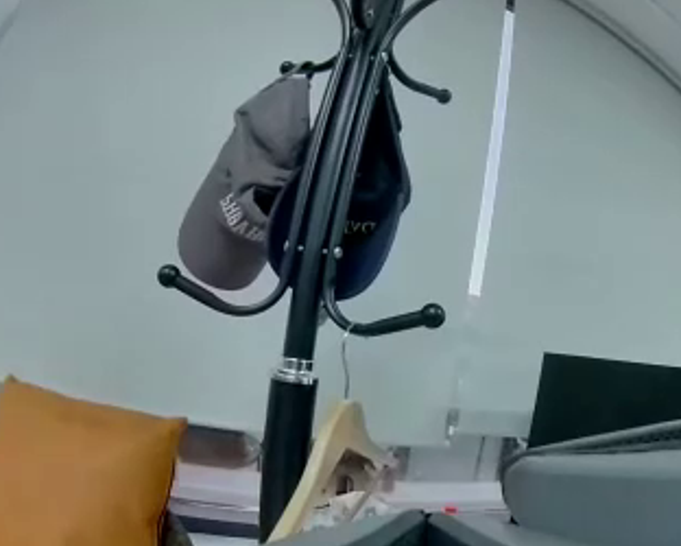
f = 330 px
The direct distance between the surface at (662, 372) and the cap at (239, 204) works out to 0.61m.
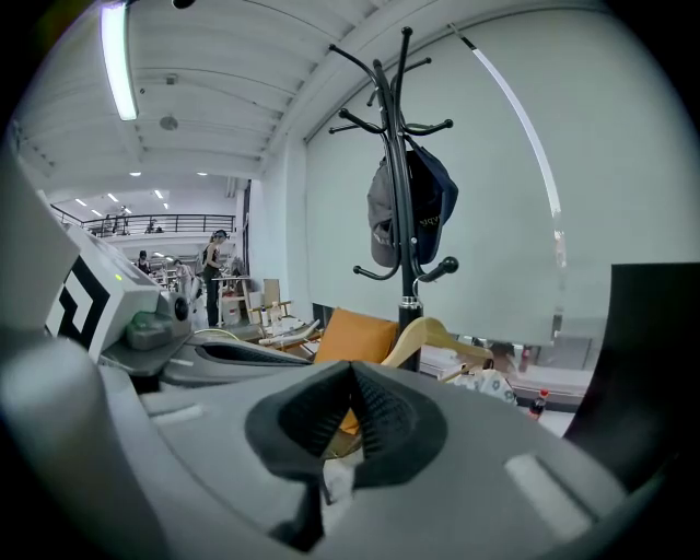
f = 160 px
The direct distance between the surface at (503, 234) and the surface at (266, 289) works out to 2.43m.
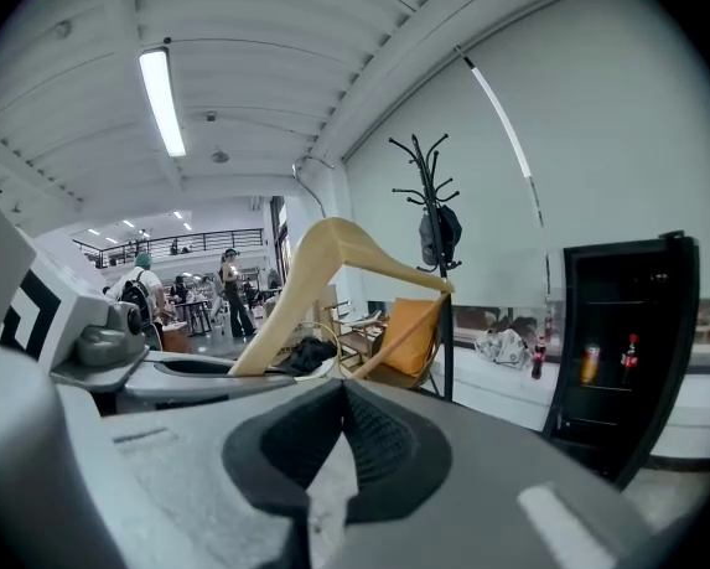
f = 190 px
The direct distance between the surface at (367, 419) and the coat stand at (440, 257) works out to 0.90m.
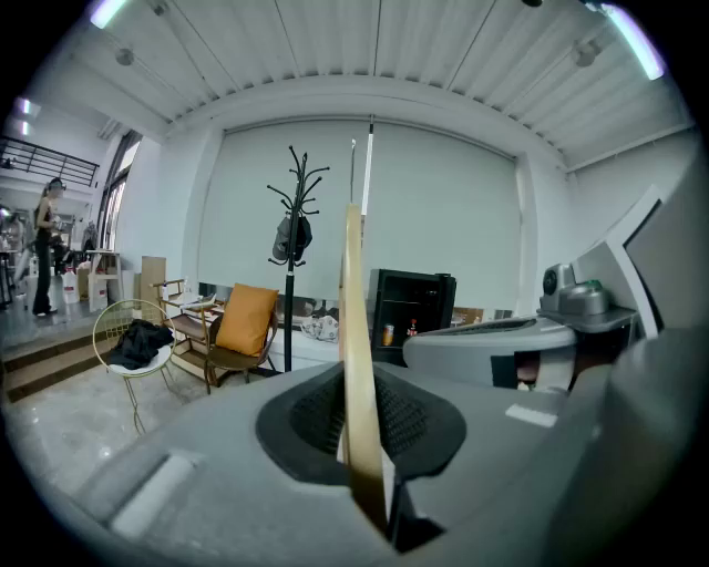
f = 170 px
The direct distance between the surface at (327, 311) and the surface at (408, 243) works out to 1.01m.
